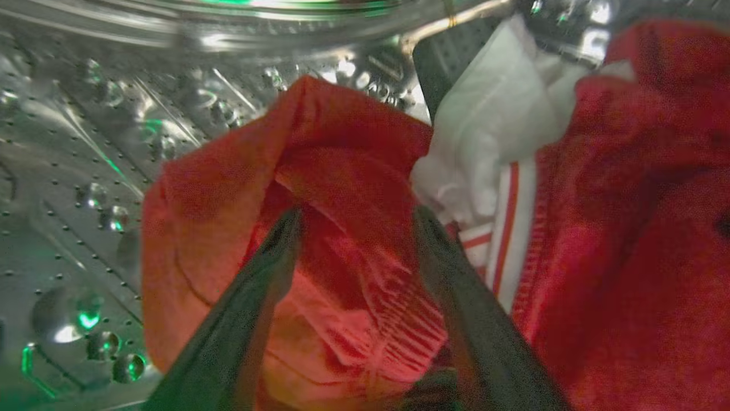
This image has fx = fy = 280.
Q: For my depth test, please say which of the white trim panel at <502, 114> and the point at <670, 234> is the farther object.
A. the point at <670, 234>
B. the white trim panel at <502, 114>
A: B.
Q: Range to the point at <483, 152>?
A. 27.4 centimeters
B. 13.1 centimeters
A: B.
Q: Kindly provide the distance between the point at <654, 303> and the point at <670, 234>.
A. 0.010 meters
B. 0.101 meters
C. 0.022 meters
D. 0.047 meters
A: C.
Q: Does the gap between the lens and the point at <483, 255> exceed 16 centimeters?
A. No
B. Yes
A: A.
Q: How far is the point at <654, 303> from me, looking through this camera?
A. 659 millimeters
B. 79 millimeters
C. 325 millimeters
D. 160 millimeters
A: B.
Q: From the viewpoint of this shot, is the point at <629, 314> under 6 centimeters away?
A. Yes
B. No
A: B.
